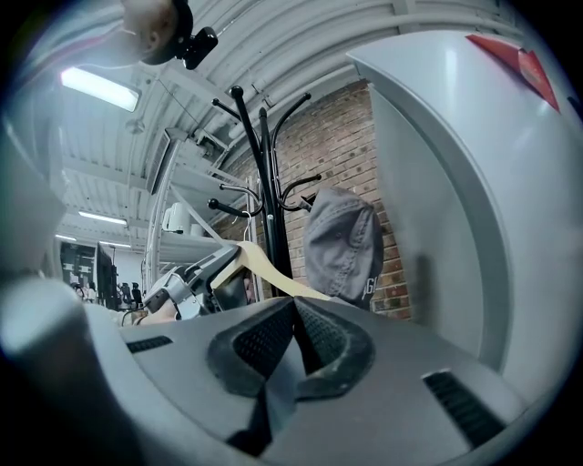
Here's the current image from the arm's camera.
- i need the depth for the spot at pixel (290, 133)
I need it in cm. Reply in plain English.
- About 105 cm.
- Kindly provide the distance between the spot at pixel (393, 271) and the spot at pixel (217, 128). I need it in cm. Reply in plain English.
- approx 180 cm
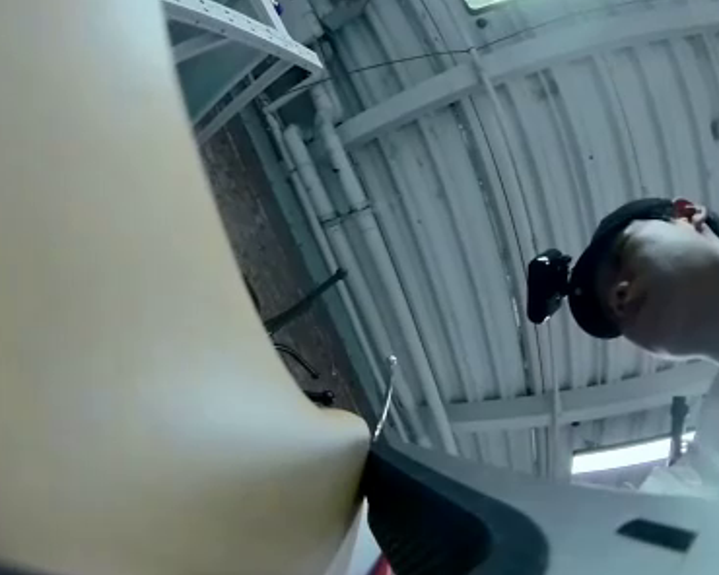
- i need the depth for the spot at pixel (517, 63)
I need it in cm. Reply in plain English.
- About 104 cm.
- Kindly provide the distance between the spot at pixel (399, 410) and the spot at pixel (517, 146). I need it in cm. Reply in plain English.
- approx 168 cm
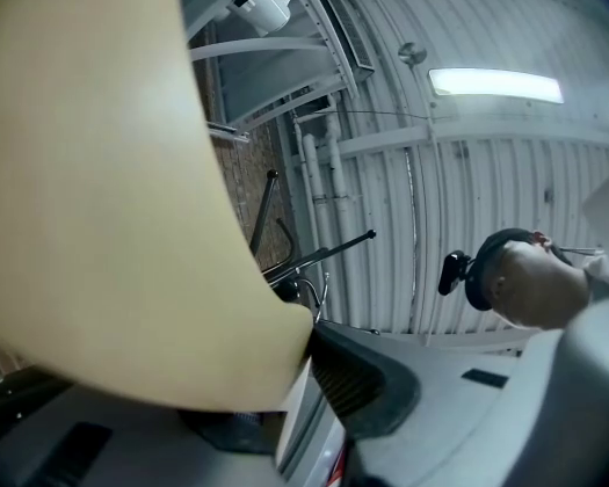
- i need the depth for the spot at pixel (440, 203)
I need it in cm. Reply in plain English.
- About 110 cm.
- Kindly provide the distance between the spot at pixel (294, 270) and the spot at pixel (440, 203). I need it in cm. Reply in plain English.
- approx 131 cm
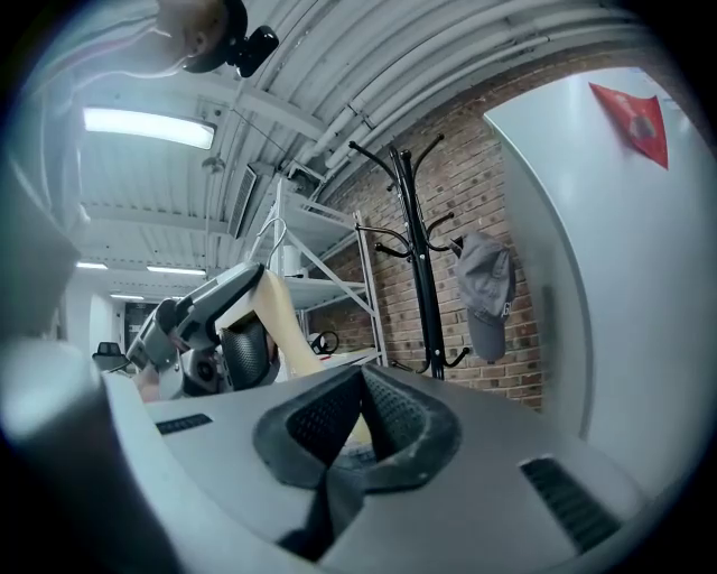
- i need the depth for the spot at pixel (286, 303)
I need it in cm. Reply in plain English.
- About 15 cm.
- Kindly provide the distance between the spot at pixel (354, 278) and the spot at pixel (249, 361). I need it in cm. Reply in plain English.
- approx 122 cm
